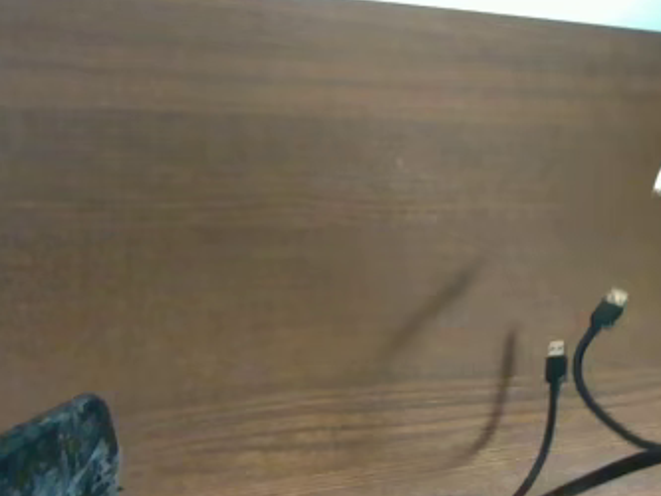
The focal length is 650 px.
The camera is separated from the spot at (x=159, y=467) by 0.414 m.
Looking through the camera, the spot at (x=199, y=80) is about 0.551 m away.
Seen from the camera, of the spot at (x=632, y=86) and the spot at (x=620, y=215) the further one is the spot at (x=632, y=86).
The range from the camera to the spot at (x=88, y=268) is 0.463 m.
